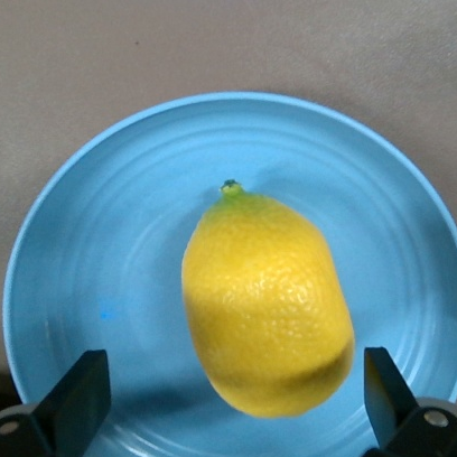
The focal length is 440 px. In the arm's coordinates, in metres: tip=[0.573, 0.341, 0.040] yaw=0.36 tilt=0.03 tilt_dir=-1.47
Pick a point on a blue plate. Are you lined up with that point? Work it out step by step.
Blue plate: pixel (73, 250)
Where the gripper would land: (237, 354)
Offset right in the picture ~ -0.072 m
Offset up in the picture ~ 0.033 m
Picture right, in the arm's axes = (cos(yaw), sin(yaw)) = (cos(0.36), sin(0.36)) = (0.936, 0.352)
Picture up, in the arm's axes = (-sin(yaw), cos(yaw)) = (-0.352, 0.936)
Move = offset right * picture right + offset up * picture up = -0.072 * (0.936, 0.352) + 0.033 * (-0.352, 0.936) = (-0.079, 0.006) m
Goal = tip + move = (0.573, 0.341) + (-0.079, 0.006) = (0.494, 0.347) m
Distance to move = sqrt((-0.079)**2 + 0.006**2) = 0.079 m
Lined up (within 0.02 m)? 0.079 >= 0.02, so no
